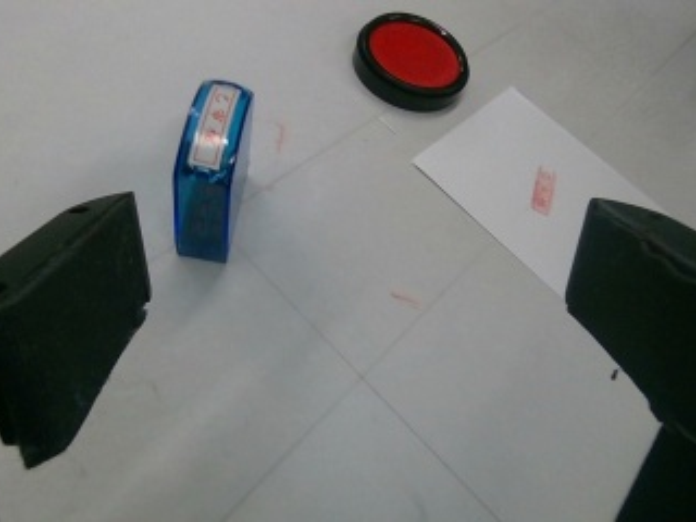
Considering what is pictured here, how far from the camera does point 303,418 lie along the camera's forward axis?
0.569 ft

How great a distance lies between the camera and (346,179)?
233 mm

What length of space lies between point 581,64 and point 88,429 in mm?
367

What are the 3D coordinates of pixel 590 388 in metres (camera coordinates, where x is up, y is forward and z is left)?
(-0.056, 0.213, -0.107)

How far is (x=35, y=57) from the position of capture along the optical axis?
220 mm

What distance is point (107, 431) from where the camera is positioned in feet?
0.506

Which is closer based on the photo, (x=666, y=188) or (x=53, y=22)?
(x=53, y=22)

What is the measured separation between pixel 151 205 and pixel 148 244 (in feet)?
0.064

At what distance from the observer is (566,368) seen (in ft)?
0.703

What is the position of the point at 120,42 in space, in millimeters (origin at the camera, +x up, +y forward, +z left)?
(114, 239, 118)

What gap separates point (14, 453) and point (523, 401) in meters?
0.189

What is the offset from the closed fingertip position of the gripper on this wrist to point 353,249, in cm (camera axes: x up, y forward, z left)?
(0.1, 10.7, -0.3)

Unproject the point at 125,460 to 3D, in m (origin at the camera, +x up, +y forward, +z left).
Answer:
(-0.066, 0.152, 0.074)

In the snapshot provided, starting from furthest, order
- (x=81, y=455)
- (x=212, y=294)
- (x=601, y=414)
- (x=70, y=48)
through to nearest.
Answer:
(x=70, y=48) > (x=601, y=414) > (x=212, y=294) > (x=81, y=455)

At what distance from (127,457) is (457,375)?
0.422 feet

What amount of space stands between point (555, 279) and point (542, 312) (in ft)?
0.072

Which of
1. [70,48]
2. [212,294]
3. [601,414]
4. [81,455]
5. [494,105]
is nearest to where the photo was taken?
[81,455]

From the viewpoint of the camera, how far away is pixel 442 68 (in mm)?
275

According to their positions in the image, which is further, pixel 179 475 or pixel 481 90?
pixel 481 90

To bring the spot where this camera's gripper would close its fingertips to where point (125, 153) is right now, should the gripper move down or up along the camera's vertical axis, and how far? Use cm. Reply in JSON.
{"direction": "up", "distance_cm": 4.4}

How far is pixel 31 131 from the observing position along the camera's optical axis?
0.201 m

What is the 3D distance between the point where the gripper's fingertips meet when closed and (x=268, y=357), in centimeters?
8.9

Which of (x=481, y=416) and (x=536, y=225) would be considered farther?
(x=536, y=225)

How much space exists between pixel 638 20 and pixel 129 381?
17.74 inches

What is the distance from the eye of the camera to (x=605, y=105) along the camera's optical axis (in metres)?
0.320

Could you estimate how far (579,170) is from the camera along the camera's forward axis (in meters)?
0.282

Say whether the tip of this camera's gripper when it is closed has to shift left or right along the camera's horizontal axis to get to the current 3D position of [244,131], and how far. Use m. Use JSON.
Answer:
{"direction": "left", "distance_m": 0.037}
